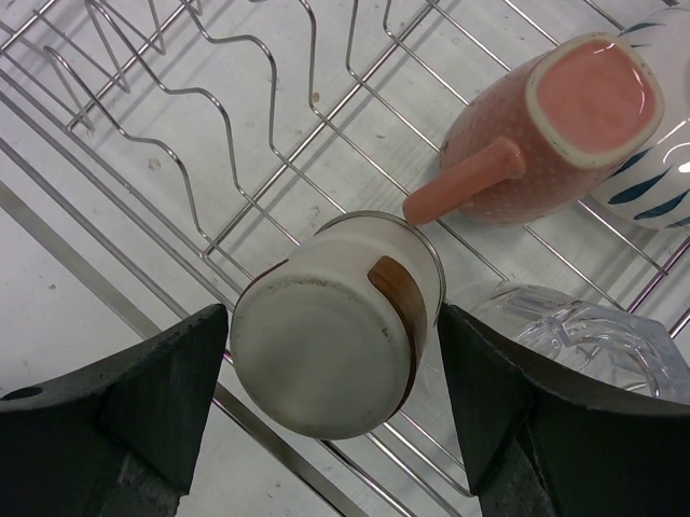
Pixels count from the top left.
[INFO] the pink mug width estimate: 56 millimeters
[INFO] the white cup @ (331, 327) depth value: 135 millimeters
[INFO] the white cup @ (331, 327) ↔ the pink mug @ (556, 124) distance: 100 millimeters
